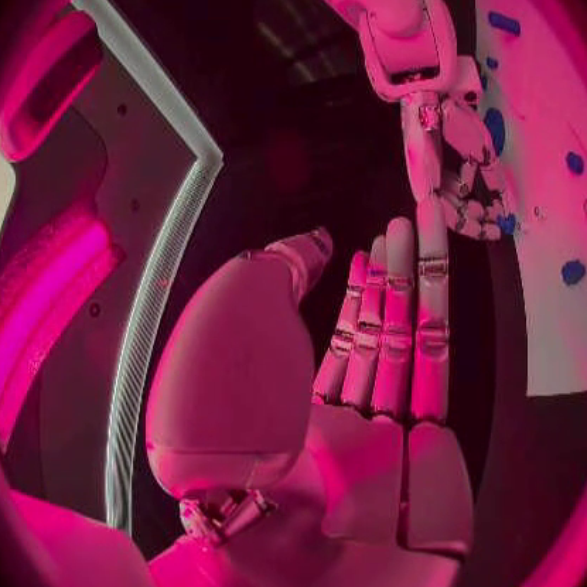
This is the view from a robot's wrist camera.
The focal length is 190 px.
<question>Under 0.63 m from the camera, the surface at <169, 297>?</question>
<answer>No.</answer>
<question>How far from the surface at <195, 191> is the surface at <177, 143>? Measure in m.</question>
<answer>0.4</answer>
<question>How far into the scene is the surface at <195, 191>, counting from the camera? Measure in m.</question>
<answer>1.5</answer>
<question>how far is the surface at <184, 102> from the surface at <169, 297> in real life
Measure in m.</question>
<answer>1.5</answer>
